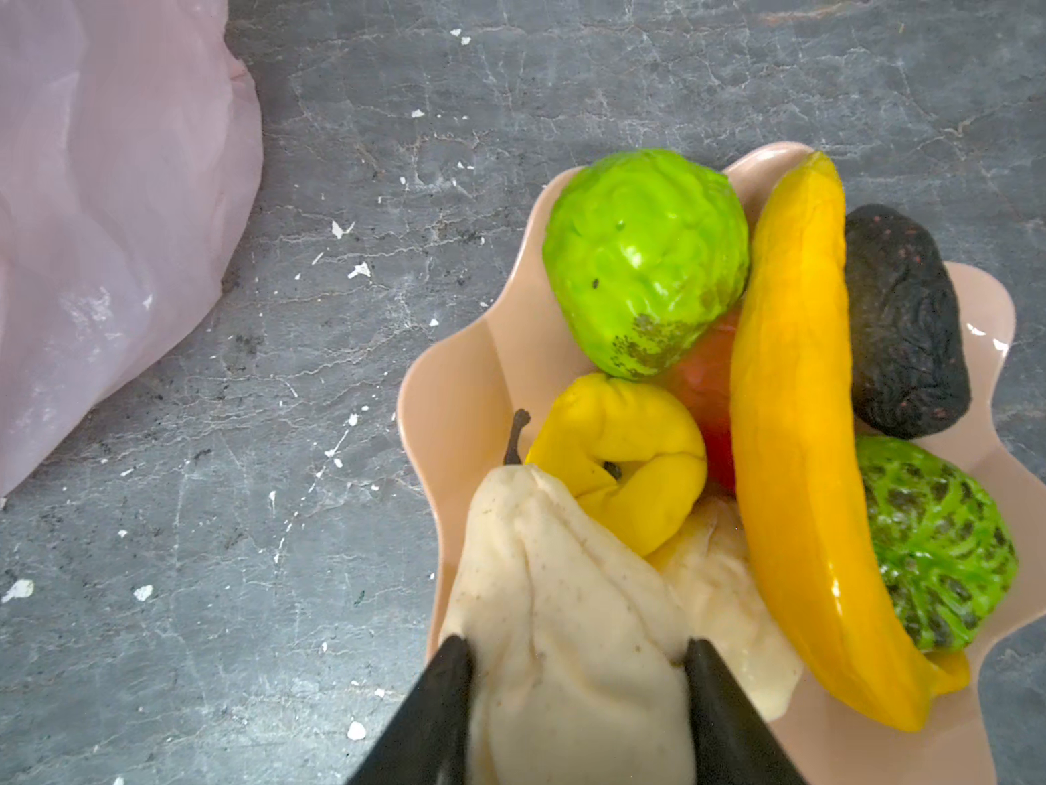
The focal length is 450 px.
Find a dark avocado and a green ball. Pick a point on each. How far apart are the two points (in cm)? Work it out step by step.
Dark avocado: pixel (899, 326), depth ≈ 15.9 cm
Green ball: pixel (641, 256), depth ≈ 13.7 cm
Difference across the image ≈ 9.6 cm
Depth difference = 15.9 - 13.7 = 2.2 cm
Straight-line distance = √(difference across the image² + depth difference²) = √(9.6² + 2.2²) = 9.8 cm
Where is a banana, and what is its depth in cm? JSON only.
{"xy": [794, 417], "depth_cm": 13.2}
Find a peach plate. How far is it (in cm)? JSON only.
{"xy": [1010, 326], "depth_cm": 18.1}
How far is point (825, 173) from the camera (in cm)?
16.3
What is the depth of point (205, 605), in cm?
20.2
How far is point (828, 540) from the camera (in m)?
0.124
